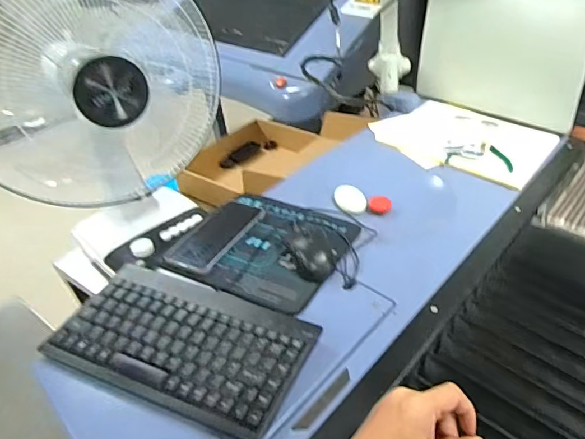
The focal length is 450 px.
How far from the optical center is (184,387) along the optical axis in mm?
491

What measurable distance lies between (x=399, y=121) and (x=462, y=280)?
49.5 cm

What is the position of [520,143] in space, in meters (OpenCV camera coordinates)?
(0.465, -0.154, 0.853)

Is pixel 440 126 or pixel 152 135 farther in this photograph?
pixel 152 135

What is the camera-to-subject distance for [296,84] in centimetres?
169.8

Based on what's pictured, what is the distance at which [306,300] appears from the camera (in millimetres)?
605

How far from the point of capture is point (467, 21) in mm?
976

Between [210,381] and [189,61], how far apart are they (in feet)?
2.361

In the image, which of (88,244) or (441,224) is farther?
(88,244)

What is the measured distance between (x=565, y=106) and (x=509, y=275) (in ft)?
1.635

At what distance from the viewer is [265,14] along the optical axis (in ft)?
7.659

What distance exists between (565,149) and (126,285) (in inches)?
32.63

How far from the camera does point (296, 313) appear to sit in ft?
1.909

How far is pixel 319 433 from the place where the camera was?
1.501ft

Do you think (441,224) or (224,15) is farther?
(224,15)

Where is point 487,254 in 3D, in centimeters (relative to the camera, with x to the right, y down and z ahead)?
(29.1, 5.3, 63.0)

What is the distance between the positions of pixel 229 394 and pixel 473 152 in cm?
63.0

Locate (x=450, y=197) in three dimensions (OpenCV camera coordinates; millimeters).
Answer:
(284, -39, 770)

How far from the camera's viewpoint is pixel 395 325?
547 millimetres

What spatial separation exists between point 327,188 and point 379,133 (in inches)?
8.70

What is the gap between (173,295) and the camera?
1.938 ft

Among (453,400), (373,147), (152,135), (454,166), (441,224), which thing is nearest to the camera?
(453,400)

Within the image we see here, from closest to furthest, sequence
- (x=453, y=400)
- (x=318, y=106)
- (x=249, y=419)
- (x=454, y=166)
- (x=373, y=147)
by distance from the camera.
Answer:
(x=453, y=400)
(x=249, y=419)
(x=454, y=166)
(x=373, y=147)
(x=318, y=106)
